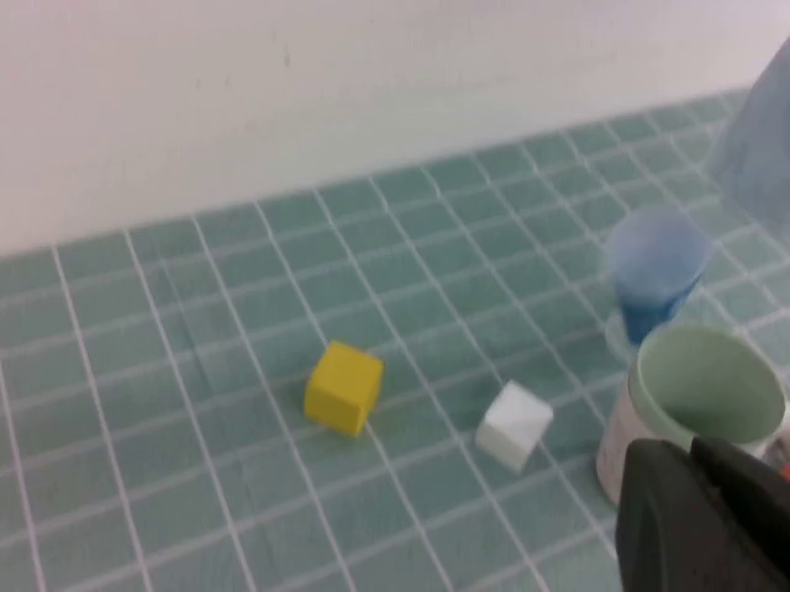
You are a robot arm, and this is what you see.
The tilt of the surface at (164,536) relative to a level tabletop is 0°.
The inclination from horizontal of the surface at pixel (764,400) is 83°.
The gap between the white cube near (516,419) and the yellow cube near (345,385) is 6 cm.
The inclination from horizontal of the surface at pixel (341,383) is 2°.
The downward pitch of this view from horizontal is 48°.
